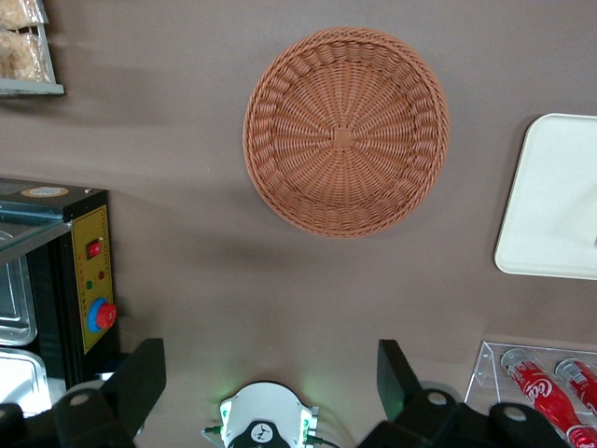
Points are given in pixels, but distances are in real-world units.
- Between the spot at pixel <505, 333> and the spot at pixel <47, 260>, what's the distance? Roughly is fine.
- 0.77 m.
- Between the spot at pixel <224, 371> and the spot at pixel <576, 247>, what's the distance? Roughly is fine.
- 0.68 m.
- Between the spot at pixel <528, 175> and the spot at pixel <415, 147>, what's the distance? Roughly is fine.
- 0.19 m.
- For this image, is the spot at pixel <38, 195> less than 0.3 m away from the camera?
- No.
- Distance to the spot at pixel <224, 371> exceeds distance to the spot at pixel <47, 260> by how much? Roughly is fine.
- 0.22 m.
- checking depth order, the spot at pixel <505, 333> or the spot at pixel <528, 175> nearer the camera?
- The spot at pixel <528, 175>.
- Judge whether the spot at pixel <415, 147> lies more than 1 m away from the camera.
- No.
